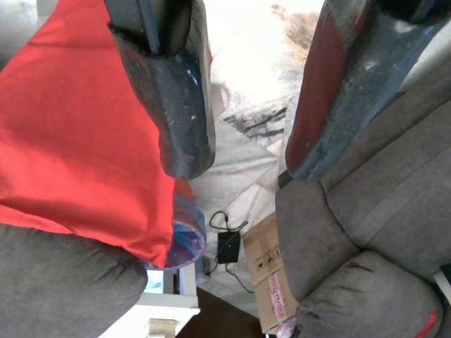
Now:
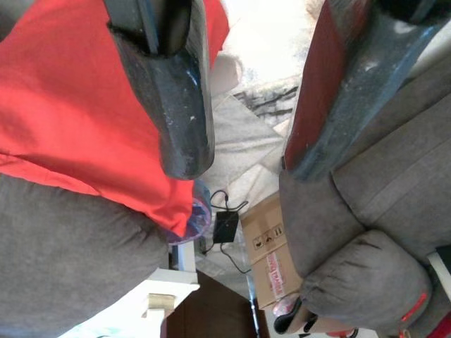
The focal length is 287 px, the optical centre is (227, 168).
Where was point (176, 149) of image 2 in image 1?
on the gripper
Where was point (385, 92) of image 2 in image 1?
on the gripper
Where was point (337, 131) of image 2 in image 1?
on the gripper
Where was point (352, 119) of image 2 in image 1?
on the gripper
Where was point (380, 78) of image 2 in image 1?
on the gripper
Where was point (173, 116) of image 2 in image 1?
on the gripper
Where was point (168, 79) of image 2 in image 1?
on the gripper
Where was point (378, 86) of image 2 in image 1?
on the gripper
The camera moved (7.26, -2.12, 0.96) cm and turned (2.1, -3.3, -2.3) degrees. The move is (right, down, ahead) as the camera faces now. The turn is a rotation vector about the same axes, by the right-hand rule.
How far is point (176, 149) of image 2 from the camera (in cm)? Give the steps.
Match in image 1: it moves with the camera, so can't triangulate
Estimated depth ≈ 7.7 cm
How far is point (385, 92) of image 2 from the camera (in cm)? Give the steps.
Match in image 1: it moves with the camera, so can't triangulate
Estimated depth ≈ 6.3 cm
